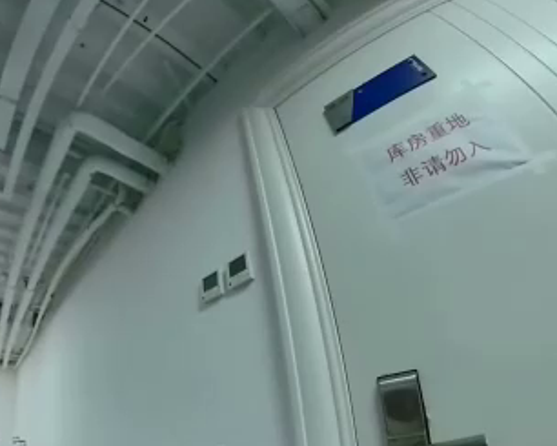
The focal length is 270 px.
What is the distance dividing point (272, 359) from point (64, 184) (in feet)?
4.943

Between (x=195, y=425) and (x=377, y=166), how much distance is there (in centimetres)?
82.6

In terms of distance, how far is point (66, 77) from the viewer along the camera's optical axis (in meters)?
1.151

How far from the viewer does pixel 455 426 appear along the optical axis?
1.117 feet

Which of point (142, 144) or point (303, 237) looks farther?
point (142, 144)

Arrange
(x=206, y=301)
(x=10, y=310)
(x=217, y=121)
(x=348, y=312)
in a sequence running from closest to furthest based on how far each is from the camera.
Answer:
1. (x=348, y=312)
2. (x=206, y=301)
3. (x=217, y=121)
4. (x=10, y=310)

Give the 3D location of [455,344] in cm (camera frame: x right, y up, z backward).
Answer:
(30.9, -18.2, -40.9)

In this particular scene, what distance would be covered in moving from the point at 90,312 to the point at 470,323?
189.0 cm

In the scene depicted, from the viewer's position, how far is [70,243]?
1.899m

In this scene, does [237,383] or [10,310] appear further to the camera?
[10,310]

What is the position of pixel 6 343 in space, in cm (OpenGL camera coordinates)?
(-386.5, -144.0, -248.2)

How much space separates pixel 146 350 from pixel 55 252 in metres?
1.751

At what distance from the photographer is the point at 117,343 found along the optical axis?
1.063 meters

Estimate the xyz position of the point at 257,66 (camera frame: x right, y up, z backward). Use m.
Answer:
(-0.071, 0.706, -1.243)

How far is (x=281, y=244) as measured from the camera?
69.7 cm

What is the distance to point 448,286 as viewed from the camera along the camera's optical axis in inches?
18.20

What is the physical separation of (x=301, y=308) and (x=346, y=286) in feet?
0.357

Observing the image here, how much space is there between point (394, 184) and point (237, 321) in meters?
0.501

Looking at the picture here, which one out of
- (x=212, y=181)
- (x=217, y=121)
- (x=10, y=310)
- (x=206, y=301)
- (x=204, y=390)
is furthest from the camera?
(x=10, y=310)

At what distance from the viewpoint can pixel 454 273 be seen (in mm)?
467

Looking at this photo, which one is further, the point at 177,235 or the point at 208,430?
the point at 177,235

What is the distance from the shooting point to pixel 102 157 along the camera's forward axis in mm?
1253

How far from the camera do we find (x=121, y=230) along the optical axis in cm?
154.6
